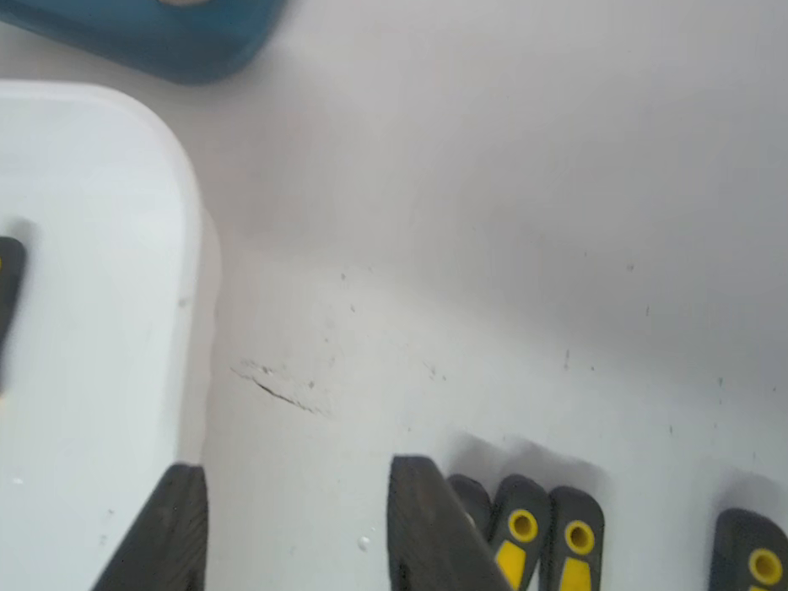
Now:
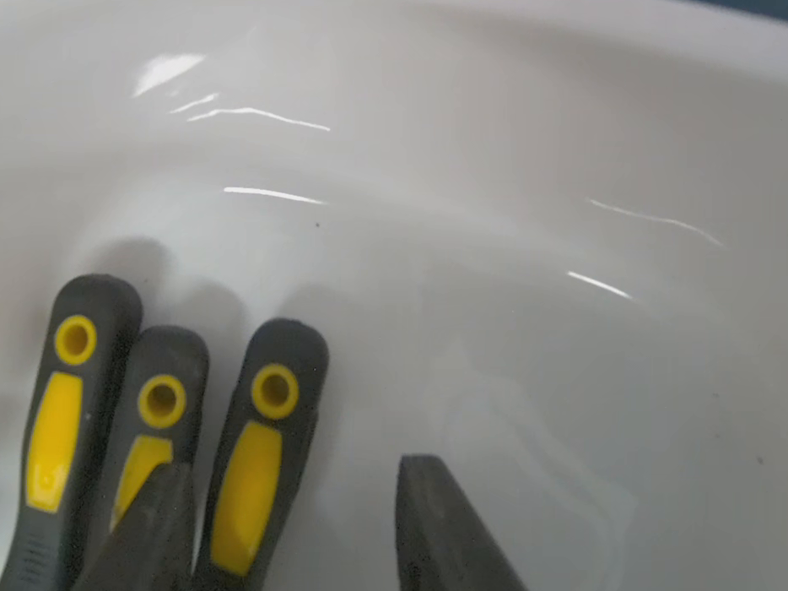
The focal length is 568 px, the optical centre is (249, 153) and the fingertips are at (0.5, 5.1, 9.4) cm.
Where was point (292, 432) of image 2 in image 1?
[2, 283]
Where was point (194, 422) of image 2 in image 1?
out of view
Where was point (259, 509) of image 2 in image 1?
out of view
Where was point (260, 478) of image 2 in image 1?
out of view
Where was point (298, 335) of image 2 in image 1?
[5, 242]
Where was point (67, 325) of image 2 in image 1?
out of view
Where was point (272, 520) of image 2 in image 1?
out of view
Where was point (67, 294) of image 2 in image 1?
out of view
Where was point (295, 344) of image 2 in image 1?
[3, 245]
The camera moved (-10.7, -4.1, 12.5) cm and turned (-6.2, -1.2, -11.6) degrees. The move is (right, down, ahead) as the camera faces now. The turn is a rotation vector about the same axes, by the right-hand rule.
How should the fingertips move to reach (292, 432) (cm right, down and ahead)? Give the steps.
Same point in image 1: (2, 283)
Lens distortion: small
Corrected for the turn = (2, 283) rotated by (6.2, 1.2, 11.6) degrees = (5, 170)
Shift in x = 5 - 292 = -287 px
Pixels from centre = 5 - 249 = -244 px
Depth = (focal length * move right - pixels from centre * move ahead) / shift = (568 * (-10.7) - (-244) * 12.5) / (-287) = (-6077.6 - (-3050)) / (-287) = -3027.6 / (-287) = 10.5 cm
Right of the camera ~ 0.8 cm
Down from the camera ~ 4.9 cm
From the fingertips = (right, down, depth) - fingertips = (0.8, 4.9, 10.5) - (0.5, 5.1, 9.4) = (0.3, -0.2, 1.1) cm
Between the fingers? maybe
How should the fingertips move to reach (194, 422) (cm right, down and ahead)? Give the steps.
Same point in image 1: out of view, so can't triangulate
Estimated depth ~ 10.7 cm
Right of the camera ~ -1.1 cm
Down from the camera ~ 4.7 cm
From the fingertips = (right, down, depth) - fingertips = (-1.1, 4.7, 10.7) - (0.5, 5.1, 9.4) = (-1.6, -0.4, 1.3) cm
Between the fingers? maybe
